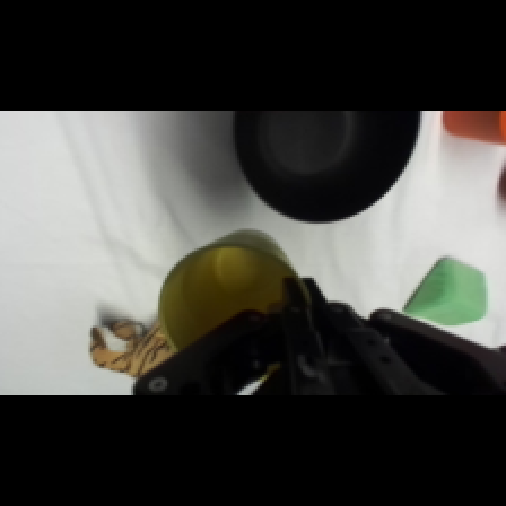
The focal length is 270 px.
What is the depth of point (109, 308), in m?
0.345
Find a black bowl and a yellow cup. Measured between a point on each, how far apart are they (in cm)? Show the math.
Black bowl: pixel (328, 159), depth ≈ 31.1 cm
Yellow cup: pixel (227, 283), depth ≈ 20.3 cm
Difference across the image ≈ 16.8 cm
Depth difference = 31.1 − 20.3 = 10.8 cm
Distance = √(difference across the image² + depth difference²) = √(16.8² + 10.8²) = 20.0 cm
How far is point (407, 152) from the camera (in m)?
0.256
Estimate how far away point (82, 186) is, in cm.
28.9
